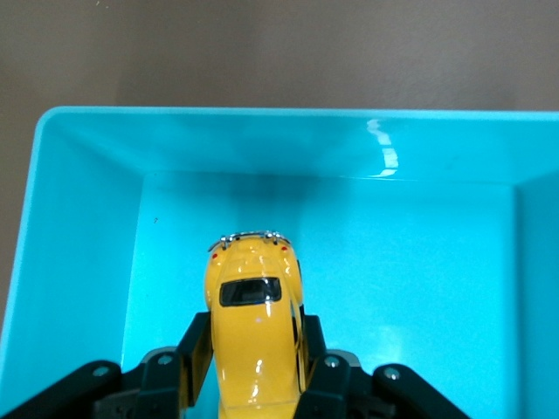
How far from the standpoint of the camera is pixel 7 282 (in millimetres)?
291

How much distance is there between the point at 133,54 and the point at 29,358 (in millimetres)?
256

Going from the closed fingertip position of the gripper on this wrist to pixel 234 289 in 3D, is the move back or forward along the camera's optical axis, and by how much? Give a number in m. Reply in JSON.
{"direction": "back", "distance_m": 0.023}

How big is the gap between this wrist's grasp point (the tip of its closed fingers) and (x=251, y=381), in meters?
0.029

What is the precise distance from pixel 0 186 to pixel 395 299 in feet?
1.171

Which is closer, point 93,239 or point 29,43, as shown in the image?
point 93,239

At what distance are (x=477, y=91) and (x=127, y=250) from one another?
30.5cm

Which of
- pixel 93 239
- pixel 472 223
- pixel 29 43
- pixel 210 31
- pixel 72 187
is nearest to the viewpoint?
pixel 72 187

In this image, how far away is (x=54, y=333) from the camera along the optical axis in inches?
7.99

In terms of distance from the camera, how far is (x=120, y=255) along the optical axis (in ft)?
0.852

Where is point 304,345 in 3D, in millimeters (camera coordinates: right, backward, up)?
(9, -136, -54)

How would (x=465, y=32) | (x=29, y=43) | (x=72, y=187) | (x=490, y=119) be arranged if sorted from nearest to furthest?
1. (x=490, y=119)
2. (x=72, y=187)
3. (x=465, y=32)
4. (x=29, y=43)

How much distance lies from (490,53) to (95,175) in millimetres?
312

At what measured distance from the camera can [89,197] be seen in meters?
0.221

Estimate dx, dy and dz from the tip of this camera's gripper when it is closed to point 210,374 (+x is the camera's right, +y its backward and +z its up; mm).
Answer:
(-44, -92, -65)

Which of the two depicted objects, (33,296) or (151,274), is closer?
(33,296)

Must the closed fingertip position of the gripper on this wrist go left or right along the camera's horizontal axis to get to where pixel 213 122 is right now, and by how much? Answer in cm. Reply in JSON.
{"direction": "left", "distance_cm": 2.8}

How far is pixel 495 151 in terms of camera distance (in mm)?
203

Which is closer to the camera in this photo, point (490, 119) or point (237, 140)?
point (490, 119)

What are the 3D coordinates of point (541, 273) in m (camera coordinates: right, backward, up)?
(0.175, -0.225, -0.042)

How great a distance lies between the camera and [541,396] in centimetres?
21.3

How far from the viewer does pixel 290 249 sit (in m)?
0.159

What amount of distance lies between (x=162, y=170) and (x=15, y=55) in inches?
7.79

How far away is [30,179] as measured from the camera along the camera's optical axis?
0.180m

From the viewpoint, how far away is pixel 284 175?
27.4cm

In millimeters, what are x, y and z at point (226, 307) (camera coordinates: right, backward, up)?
(-23, -140, -40)

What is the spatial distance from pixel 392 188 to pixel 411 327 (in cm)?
10.5
